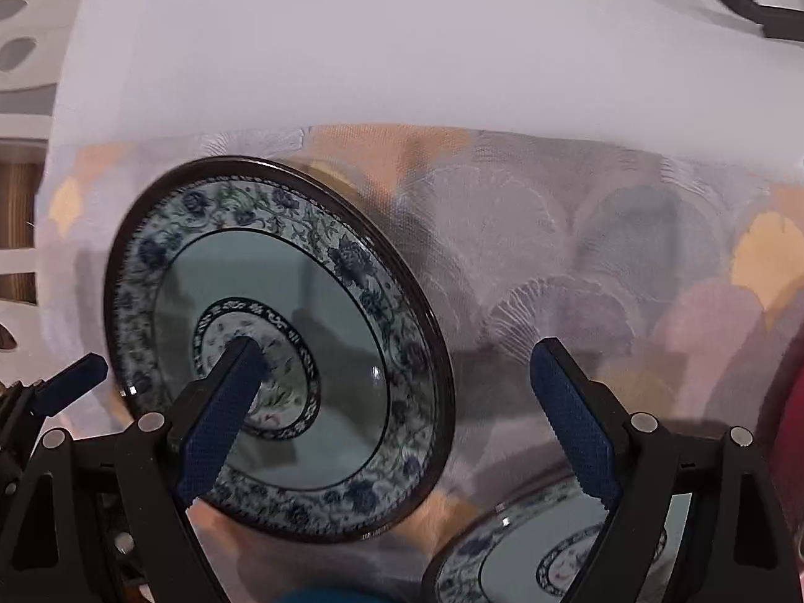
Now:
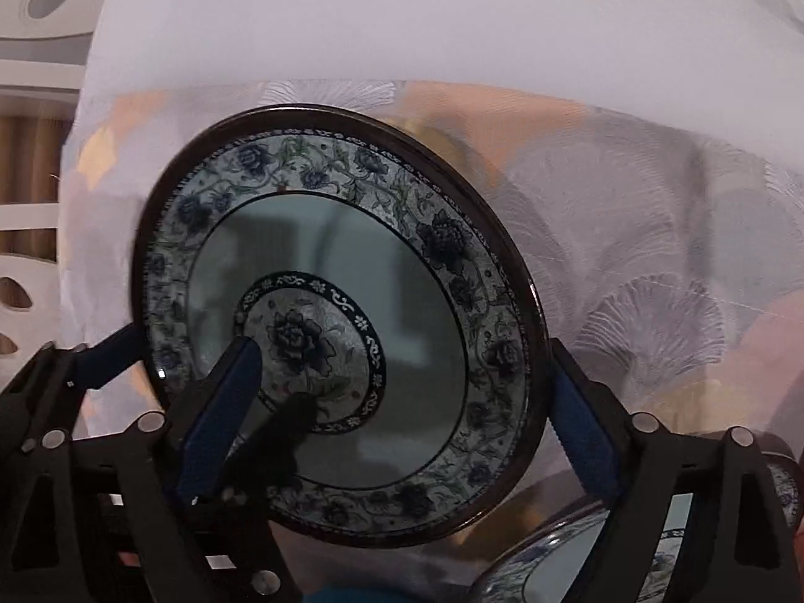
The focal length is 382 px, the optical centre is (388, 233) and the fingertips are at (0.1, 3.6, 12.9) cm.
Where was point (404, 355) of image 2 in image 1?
[332, 363]
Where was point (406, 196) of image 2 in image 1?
[316, 226]
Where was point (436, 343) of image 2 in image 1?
[357, 350]
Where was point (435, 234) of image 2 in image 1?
[342, 256]
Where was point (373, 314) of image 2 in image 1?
[303, 329]
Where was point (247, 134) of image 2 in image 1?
[188, 182]
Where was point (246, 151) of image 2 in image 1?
[189, 197]
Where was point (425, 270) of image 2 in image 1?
[339, 287]
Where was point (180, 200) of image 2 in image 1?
[139, 241]
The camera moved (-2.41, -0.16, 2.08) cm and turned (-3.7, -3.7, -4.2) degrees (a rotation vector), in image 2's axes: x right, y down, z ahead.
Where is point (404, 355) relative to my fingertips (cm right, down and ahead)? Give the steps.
Match in image 1: (332, 363)
Lens distortion: too large to triangulate
Depth ≈ 12.1 cm
Right of the camera = (x − centre x) × depth / focal length = (404 − 388) × 12.1 / 382 = 0.5 cm
Down from the camera = (y − centre y) × depth / focal length = (355 − 233) × 12.1 / 382 = 3.9 cm
From the fingertips = (right, down, depth) − fingertips = (0.5, 3.9, 12.1) − (0.1, 3.6, 12.9) = (0.4, 0.3, -0.8) cm
Is that point where the fingertips would close? yes
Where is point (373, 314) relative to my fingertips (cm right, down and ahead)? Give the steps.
Match in image 1: (303, 329)
Lens distortion: too large to triangulate
Depth ≈ 12.3 cm
Right of the camera = (x − centre x) × depth / focal length = (373 − 388) × 12.3 / 382 = -0.5 cm
Down from the camera = (y − centre y) × depth / focal length = (314 − 233) × 12.3 / 382 = 2.6 cm
From the fingertips = (right, down, depth) − fingertips = (-0.5, 2.6, 12.3) − (0.1, 3.6, 12.9) = (-0.6, -1.0, -0.6) cm
Is that point where the fingertips would close? maybe
